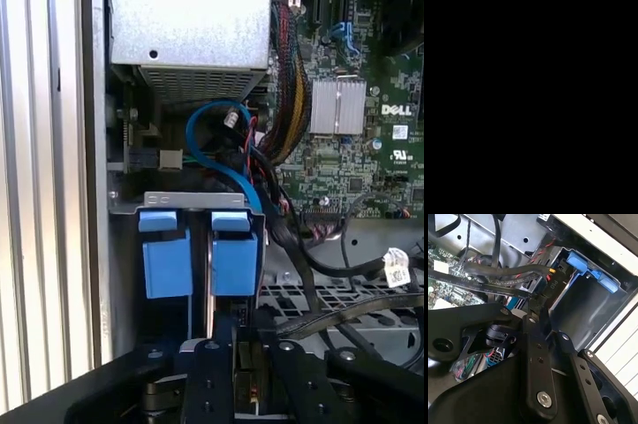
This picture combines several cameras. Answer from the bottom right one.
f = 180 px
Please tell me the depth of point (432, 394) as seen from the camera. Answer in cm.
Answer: approx. 6.0 cm
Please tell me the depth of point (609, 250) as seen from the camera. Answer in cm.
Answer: approx. 12.6 cm
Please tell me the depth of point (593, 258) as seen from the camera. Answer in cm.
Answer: approx. 14.0 cm
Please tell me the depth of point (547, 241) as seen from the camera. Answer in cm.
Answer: approx. 18.7 cm
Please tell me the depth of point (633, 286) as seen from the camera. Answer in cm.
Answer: approx. 14.6 cm
